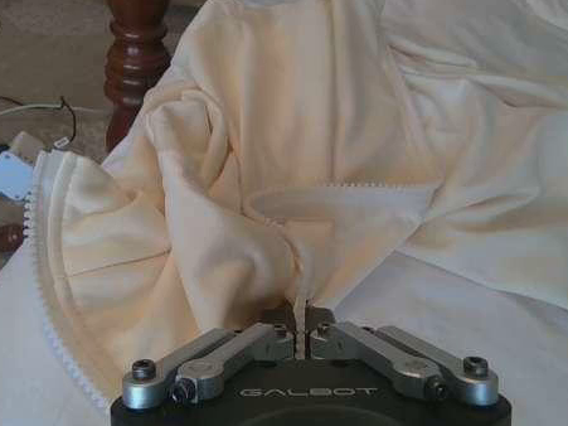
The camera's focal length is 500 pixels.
Tell me: the white zipper at (49, 328) or pixel (5, 204), which is nearer the camera? Tell me briefly.

Should be the white zipper at (49, 328).

farther from camera: pixel (501, 356) than pixel (124, 119)?

no

Say the depth of pixel (516, 303). Tell me briefly.

Roughly 27.5 centimeters from the viewpoint.

Does pixel (79, 259) appear closer to the camera than pixel (76, 393) in this picture?

no

How far is pixel (5, 107) from me, looking through this camera? Tell me briefly.

Looks like 141.9 centimeters.

